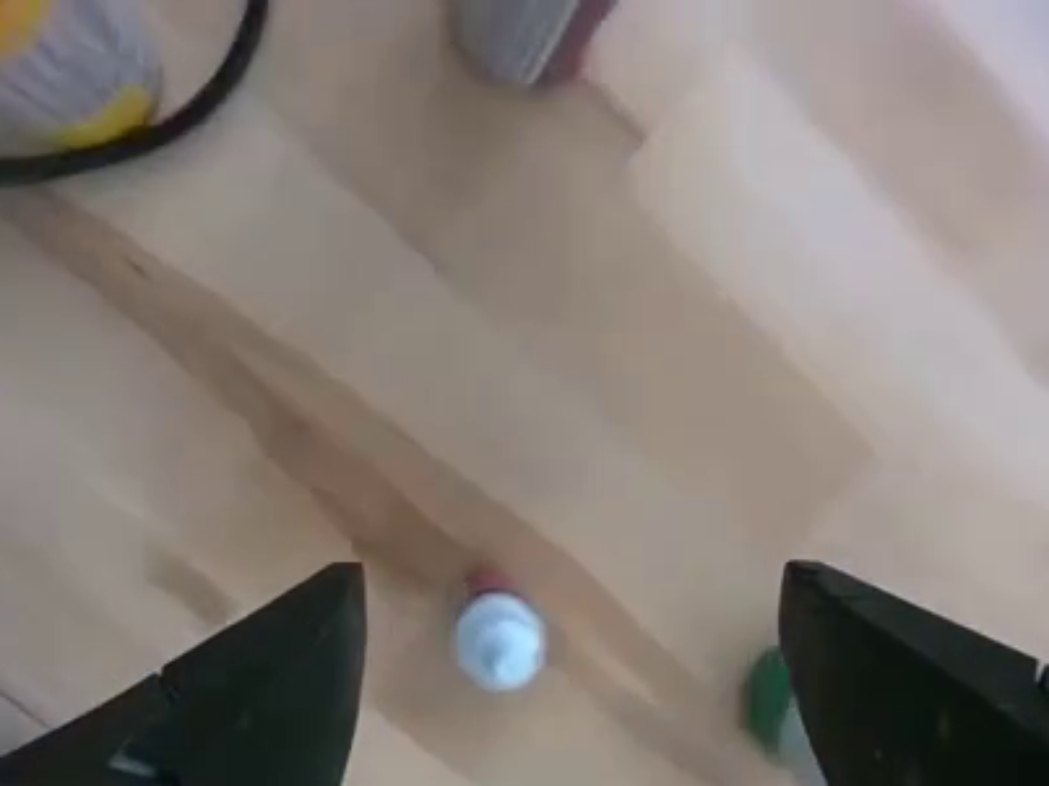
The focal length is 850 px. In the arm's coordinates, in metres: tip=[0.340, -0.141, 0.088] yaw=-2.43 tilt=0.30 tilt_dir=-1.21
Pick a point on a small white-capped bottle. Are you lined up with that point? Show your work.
Small white-capped bottle: at (498, 641)
Spot straight below the gripper: (515, 514)
Error right in the image ~ -0.008 m
Error up in the image ~ -0.021 m
Image right, in the arm's axes = (cos(yaw), sin(yaw)) = (cos(-2.43), sin(-2.43)) = (-0.757, -0.653)
Image up, in the arm's axes = (-sin(yaw), cos(yaw)) = (0.653, -0.757)
Move = error right * image right + error up * image up = -0.008 * (-0.757, -0.653) + (-0.021) * (0.653, -0.757) = (-0.008, 0.021) m
Target = tip + move = (0.340, -0.141) + (-0.008, 0.021) = (0.332, -0.120) m
Length of the move = sqrt((-0.008)**2 + 0.021**2) = 0.022 m
Lined up (within 0.02 m)? 0.022 >= 0.02, so no
